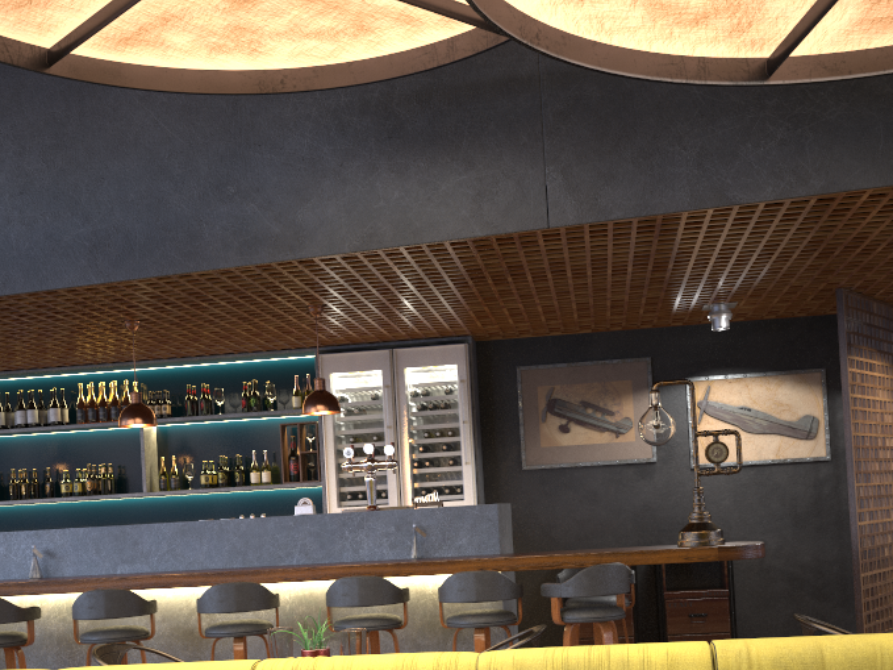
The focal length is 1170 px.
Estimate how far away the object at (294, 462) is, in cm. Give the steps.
Endpoints: (292, 435), (295, 482)
Real span ≈ 36.9 cm
Span in pixels = √((295 − 292)² + (482 − 435)²) = 47 px
Depth = focal length × real span / span in pixels = 1170 × 36.9 / 47 = 918.6 cm
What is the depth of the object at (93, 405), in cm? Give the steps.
Endpoints: (92, 381), (94, 423)
Real span ≈ 34.0 cm
Span in pixels = √((94 − 92)² + (423 − 381)²) = 42 px
Depth = focal length × real span / span in pixels = 1170 × 34.0 / 42 = 947.1 cm
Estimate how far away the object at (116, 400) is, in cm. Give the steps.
Endpoints: (118, 380), (118, 426)
Real span ≈ 36.5 cm
Span in pixels = 426 − 380 = 46 px
Depth = focal length × real span / span in pixels = 1170 × 36.5 / 46 = 928.4 cm
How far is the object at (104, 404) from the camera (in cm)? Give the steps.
Endpoints: (102, 381), (105, 422)
Real span ≈ 33.5 cm
Span in pixels = √((105 − 102)² + (422 − 381)²) = 41 px
Depth = focal length × real span / span in pixels = 1170 × 33.5 / 41 = 956.0 cm
